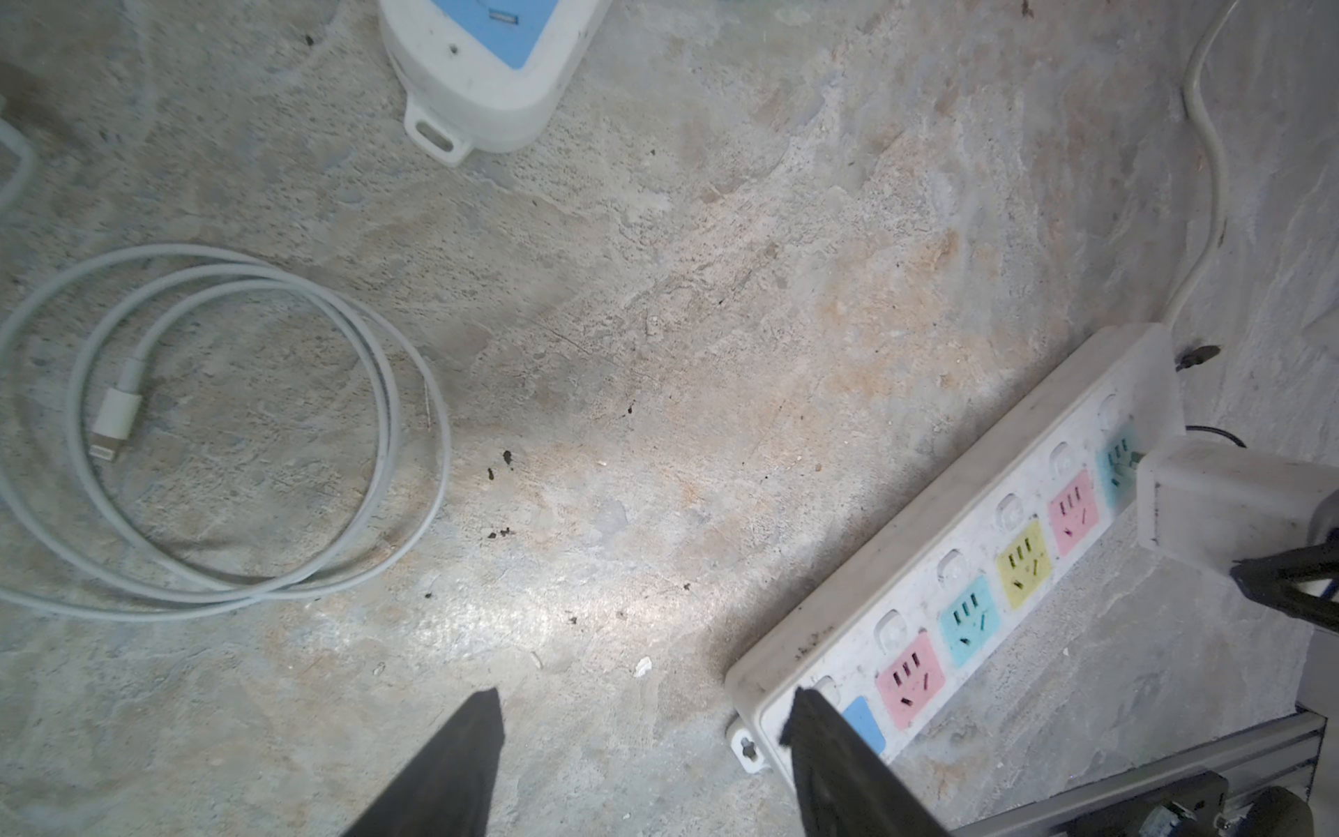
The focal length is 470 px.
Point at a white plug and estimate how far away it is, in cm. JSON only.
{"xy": [118, 408], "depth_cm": 12.7}
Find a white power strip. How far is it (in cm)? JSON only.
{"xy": [918, 608], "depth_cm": 21.5}
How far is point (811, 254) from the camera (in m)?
0.20
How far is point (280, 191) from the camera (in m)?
0.14
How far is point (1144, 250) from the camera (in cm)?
28.2
